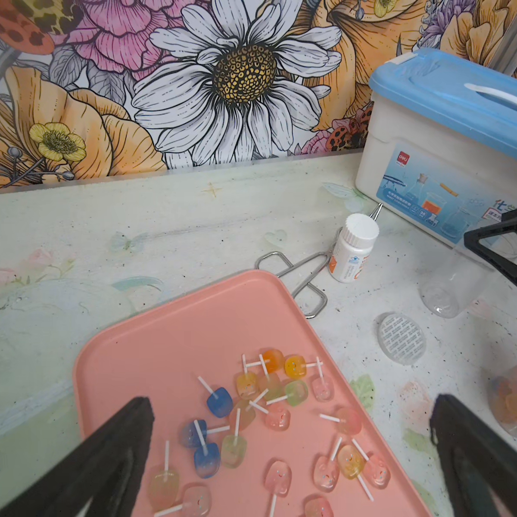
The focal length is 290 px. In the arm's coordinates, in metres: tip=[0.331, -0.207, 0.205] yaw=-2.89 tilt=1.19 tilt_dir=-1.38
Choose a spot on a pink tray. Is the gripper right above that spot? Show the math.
Pink tray: at (159, 341)
Where the gripper would land: (260, 479)
Gap right in the picture ~ -0.115 m
Gap up in the picture ~ 0.110 m
Picture right, in the arm's axes = (cos(yaw), sin(yaw)) = (cos(-2.89), sin(-2.89)) = (-0.969, -0.249)
Picture up, in the arm's axes = (-sin(yaw), cos(yaw)) = (0.249, -0.969)
Move = gap right * picture right + gap up * picture up = -0.115 * (-0.969, -0.249) + 0.110 * (0.249, -0.969) = (0.139, -0.078) m
New position = tip + move = (0.331, -0.207) + (0.139, -0.078) = (0.470, -0.285) m
Distance to move = sqrt(0.139**2 + (-0.078)**2) = 0.159 m
Lined up (within 0.02 m)? 0.159 >= 0.02, so no
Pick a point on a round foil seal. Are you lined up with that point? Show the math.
Round foil seal: at (400, 337)
Where the gripper would land: (260, 479)
Gap right in the picture ~ 0.160 m
Gap up in the picture ~ 0.132 m
Picture right, in the arm's axes = (cos(yaw), sin(yaw)) = (cos(-2.89), sin(-2.89)) = (-0.969, -0.249)
Picture up, in the arm's axes = (-sin(yaw), cos(yaw)) = (0.249, -0.969)
Move = gap right * picture right + gap up * picture up = 0.160 * (-0.969, -0.249) + 0.132 * (0.249, -0.969) = (-0.122, -0.168) m
New position = tip + move = (0.331, -0.207) + (-0.122, -0.168) = (0.209, -0.375) m
Distance to move = sqrt((-0.122)**2 + (-0.168)**2) = 0.208 m
Lined up (within 0.02 m)? 0.208 >= 0.02, so no
